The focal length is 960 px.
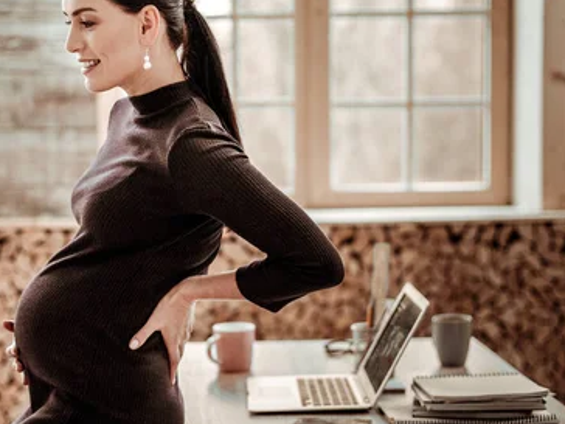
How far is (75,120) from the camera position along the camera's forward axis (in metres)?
3.37

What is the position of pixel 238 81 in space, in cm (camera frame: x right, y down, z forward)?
(-17, -49, 365)

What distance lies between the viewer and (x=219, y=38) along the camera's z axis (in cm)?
365

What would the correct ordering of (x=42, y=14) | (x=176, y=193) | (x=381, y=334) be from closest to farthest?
(x=176, y=193) < (x=381, y=334) < (x=42, y=14)

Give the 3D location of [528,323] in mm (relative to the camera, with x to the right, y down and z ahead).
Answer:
(886, 404, 3526)

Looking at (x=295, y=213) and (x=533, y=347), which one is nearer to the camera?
(x=295, y=213)

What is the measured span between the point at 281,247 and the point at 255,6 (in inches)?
89.5

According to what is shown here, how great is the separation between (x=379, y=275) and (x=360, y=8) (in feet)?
5.13

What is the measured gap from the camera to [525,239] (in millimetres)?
3494

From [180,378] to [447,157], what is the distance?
1.81m

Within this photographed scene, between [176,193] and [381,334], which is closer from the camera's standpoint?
[176,193]

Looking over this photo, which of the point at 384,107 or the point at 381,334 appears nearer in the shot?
the point at 381,334

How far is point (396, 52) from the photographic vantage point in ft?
12.1

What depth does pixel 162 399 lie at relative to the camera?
163cm

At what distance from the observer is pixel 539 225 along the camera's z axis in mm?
3494

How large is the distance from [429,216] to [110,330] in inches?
83.3

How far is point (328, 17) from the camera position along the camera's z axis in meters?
3.63

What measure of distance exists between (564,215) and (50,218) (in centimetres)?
183

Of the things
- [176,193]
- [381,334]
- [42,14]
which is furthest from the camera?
[42,14]

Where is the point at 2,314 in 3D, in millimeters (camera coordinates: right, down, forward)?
(-987, 361, 3340)

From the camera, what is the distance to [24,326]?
1669 millimetres

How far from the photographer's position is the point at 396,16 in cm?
367

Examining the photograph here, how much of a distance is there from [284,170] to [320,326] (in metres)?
0.63
